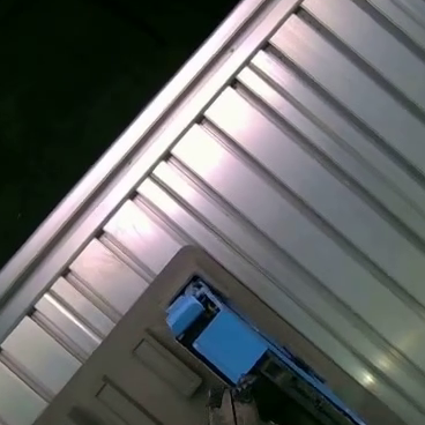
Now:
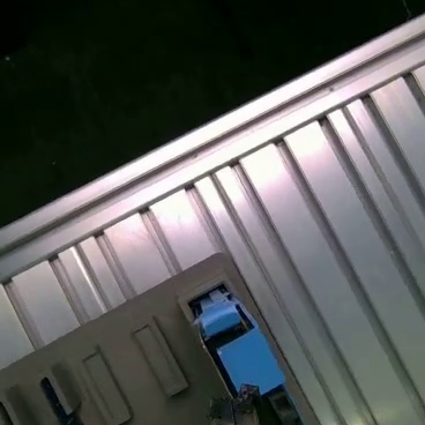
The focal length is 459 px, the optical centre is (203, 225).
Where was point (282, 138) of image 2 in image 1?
[202, 114]
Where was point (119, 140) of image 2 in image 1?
[72, 170]
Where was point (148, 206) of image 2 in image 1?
[102, 227]
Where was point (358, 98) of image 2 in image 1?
[260, 49]
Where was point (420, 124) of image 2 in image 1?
[328, 52]
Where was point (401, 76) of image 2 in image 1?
[292, 13]
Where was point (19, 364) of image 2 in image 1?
[38, 422]
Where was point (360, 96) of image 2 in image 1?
[261, 46]
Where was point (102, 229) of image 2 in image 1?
[67, 266]
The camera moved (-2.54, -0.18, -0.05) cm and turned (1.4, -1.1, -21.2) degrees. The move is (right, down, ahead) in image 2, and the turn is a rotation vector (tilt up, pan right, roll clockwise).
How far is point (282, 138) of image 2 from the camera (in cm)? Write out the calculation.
In image 1: (202, 114)
Lens distortion: small
Corrected for the turn = (202, 114) rotated by (-1.4, 1.1, 21.2) degrees = (249, 134)
Parallax in x = 249 - 282 = -33 px
Pixels from centre = 249 - 203 = 46 px
Depth = (focal length * move right - pixels from centre * move ahead) / parallax = (459 * (-2.54) - 46 * (-0.05)) / (-33) = (-1165.86 - (-2.3)) / (-33) = -1163.56 / (-33) = 35.3 cm
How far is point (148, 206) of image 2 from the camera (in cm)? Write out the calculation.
In image 1: (102, 227)
Lens distortion: small
Corrected for the turn = (102, 227) rotated by (-1.4, 1.1, 21.2) degrees = (115, 203)
Parallax in x = 115 - 148 = -33 px
Pixels from centre = 115 - 203 = -88 px
Depth = (focal length * move right - pixels from centre * move ahead) / parallax = (459 * (-2.54) - (-88) * (-0.05)) / (-33) = (-1165.86 - 4.4) / (-33) = -1170.26 / (-33) = 35.5 cm
